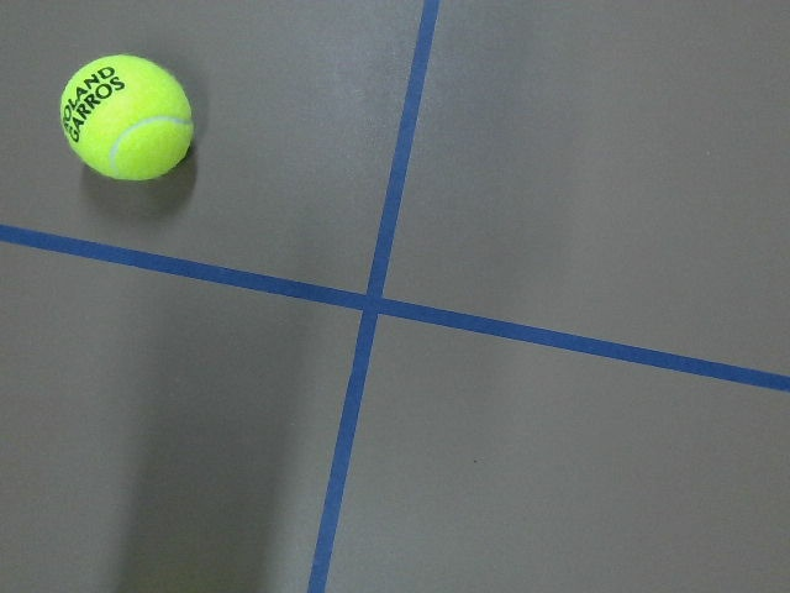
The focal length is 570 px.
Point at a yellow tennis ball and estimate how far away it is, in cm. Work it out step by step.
Position in the image: (125, 108)
Edges: (118, 56), (134, 179)
Span in pixels = √((134 − 118)² + (179 − 56)²) = 124 px
Real span ≈ 6.5 cm
Distance = focal length × real span / span in pixels = 570 × 6.5 / 124 = 29.9 cm
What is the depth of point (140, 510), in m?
0.338
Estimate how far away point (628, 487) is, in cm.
35.4
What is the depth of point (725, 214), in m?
0.377
